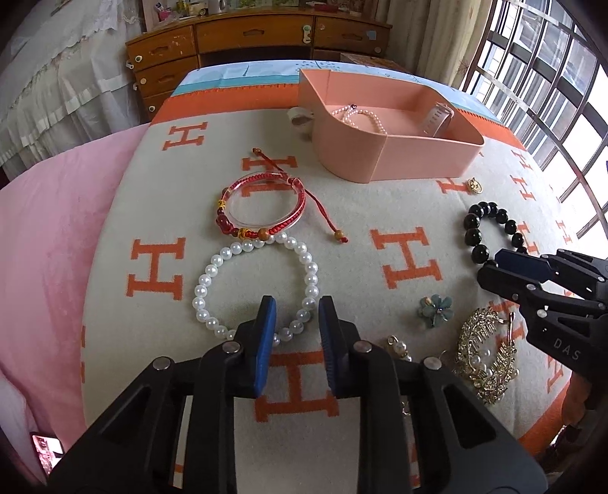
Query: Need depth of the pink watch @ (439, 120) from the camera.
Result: The depth is 6.5 inches.
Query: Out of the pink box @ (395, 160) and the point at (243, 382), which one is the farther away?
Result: Looks like the pink box @ (395, 160).
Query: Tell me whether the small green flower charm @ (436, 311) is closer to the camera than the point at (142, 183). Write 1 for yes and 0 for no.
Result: 1
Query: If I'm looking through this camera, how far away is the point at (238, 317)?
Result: Roughly 5.0 inches from the viewpoint.
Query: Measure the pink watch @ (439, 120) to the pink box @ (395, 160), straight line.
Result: 2.8 inches
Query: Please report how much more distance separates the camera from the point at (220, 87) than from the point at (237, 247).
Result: The point at (220, 87) is 5.0 inches farther back.
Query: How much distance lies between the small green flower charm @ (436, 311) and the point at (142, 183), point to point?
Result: It comes to 10.0 inches.
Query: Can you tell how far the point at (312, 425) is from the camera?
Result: Roughly 3.8 inches.
